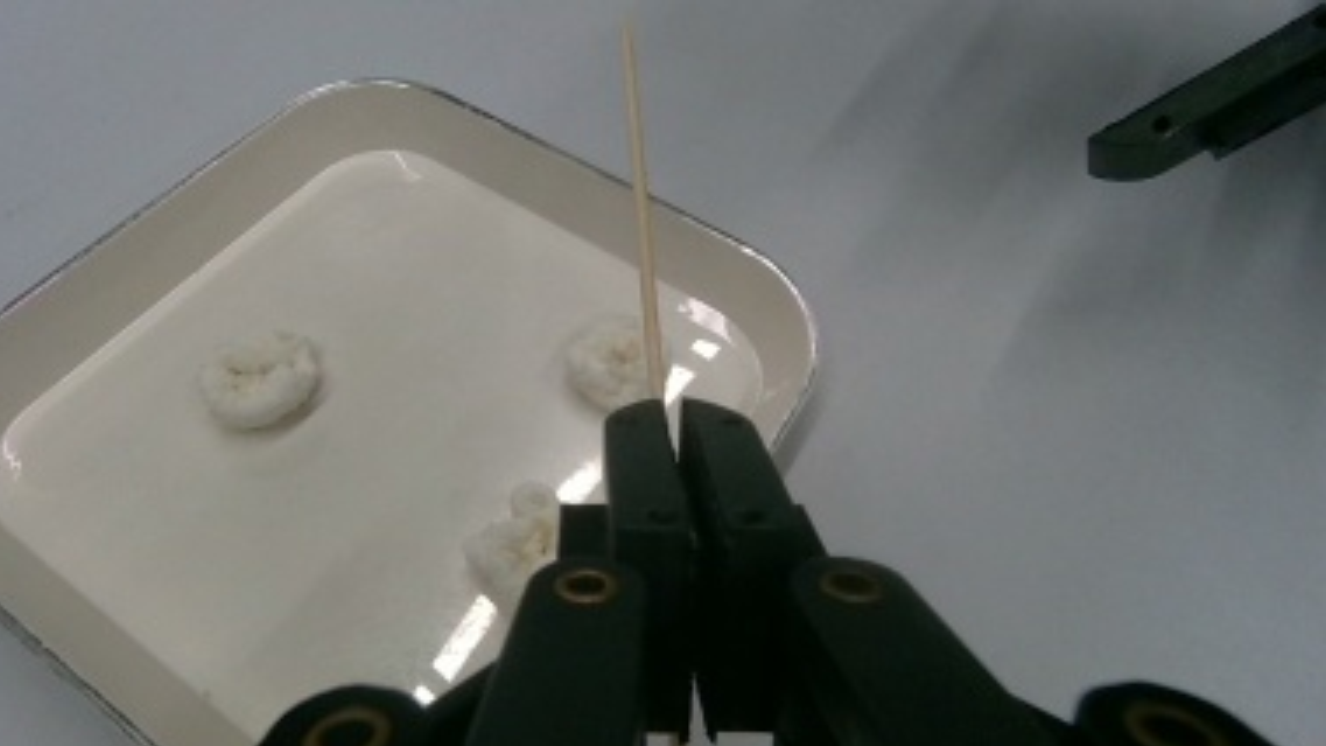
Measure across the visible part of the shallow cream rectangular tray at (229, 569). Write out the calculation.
True span ~ 14.9 cm
Edge pixels: (28, 640), (629, 210)
Span in pixels = sqrt((629 - 28)**2 + (640 - 210)**2) = 739 px
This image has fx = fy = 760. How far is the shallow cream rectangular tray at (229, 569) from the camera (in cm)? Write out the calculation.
Depth = focal length * true span / span in pixels = 760 * 14.9 / 739 = 15.3 cm
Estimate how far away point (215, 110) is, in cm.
22.1
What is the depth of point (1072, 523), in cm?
16.4
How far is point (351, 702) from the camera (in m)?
0.059
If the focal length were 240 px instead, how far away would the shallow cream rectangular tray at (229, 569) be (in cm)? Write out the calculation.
Depth = focal length * true span / span in pixels = 240 * 14.9 / 739 = 4.8 cm
